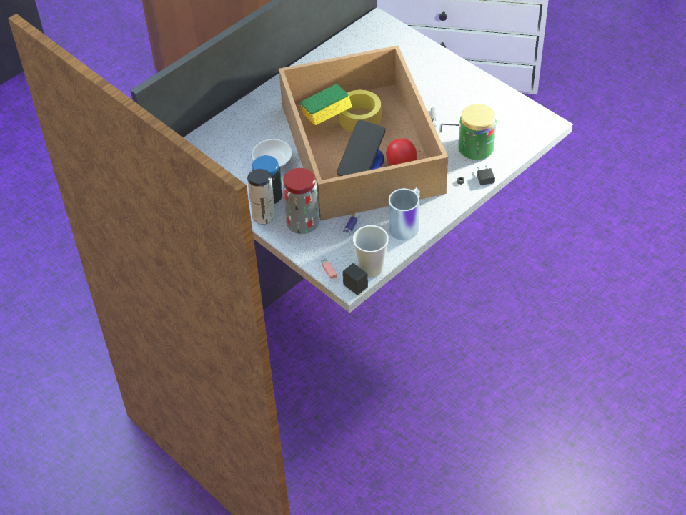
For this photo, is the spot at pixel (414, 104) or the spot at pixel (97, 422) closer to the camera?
The spot at pixel (414, 104).
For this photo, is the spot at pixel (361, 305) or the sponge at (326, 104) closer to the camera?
The sponge at (326, 104).
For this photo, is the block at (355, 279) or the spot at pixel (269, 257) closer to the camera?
The block at (355, 279).
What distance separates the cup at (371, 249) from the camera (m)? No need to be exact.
Roughly 2.7 m.
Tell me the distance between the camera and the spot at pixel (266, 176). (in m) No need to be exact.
Roughly 2.7 m.
